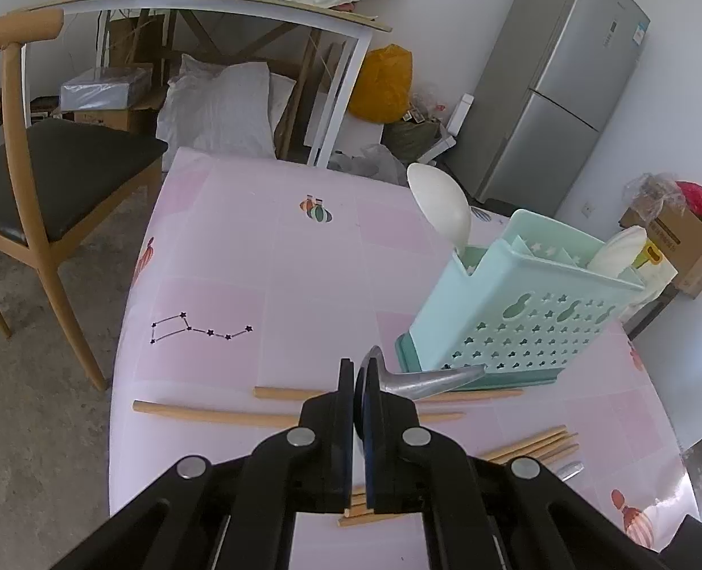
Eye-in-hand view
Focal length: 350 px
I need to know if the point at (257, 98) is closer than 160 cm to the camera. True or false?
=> True.
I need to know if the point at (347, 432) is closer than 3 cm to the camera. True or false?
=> False.
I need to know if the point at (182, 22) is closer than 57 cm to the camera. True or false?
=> False.
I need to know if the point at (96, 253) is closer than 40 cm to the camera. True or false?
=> False.
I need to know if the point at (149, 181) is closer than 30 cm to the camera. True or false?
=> False.
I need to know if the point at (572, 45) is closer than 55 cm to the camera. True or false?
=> False.
